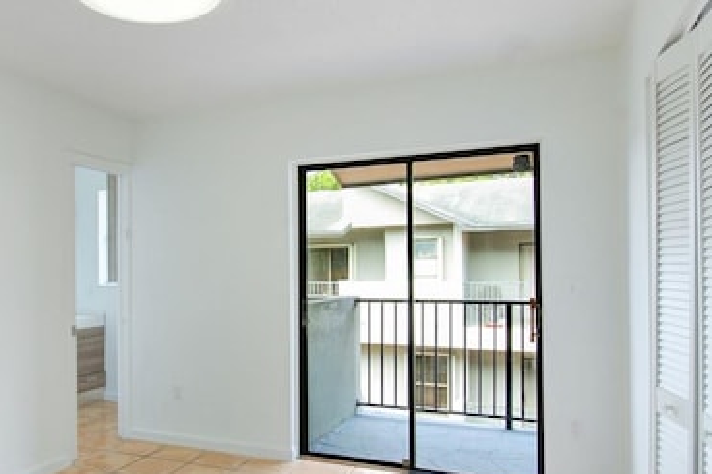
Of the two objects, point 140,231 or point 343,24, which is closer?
point 343,24

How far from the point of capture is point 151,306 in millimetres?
4304

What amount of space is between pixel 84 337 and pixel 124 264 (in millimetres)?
1551

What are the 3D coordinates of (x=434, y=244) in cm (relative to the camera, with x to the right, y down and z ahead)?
(50, 7, 402)

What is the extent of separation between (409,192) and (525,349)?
1.47m

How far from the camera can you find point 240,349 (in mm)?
4083

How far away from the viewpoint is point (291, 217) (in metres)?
4.06

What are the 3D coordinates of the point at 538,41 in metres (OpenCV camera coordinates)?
(0.94, -1.03, 3.37)

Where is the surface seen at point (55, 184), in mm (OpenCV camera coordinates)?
(-2025, -357, 3618)

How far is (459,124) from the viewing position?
12.4ft

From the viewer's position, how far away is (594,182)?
3529 mm

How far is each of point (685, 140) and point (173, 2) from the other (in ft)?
6.09

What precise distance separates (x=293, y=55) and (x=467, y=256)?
5.80 ft

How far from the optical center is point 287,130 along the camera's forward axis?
13.4 feet

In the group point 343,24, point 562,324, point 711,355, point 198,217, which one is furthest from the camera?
point 198,217

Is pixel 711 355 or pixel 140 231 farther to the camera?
pixel 140 231

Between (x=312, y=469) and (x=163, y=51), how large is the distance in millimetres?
2795

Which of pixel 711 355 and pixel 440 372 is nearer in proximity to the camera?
pixel 711 355

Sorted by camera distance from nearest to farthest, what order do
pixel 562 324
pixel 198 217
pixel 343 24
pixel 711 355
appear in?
pixel 711 355, pixel 343 24, pixel 562 324, pixel 198 217

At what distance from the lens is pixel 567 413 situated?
349 cm

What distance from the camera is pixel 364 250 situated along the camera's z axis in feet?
13.8

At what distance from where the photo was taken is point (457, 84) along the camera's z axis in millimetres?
3797

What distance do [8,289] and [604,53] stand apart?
3738 mm
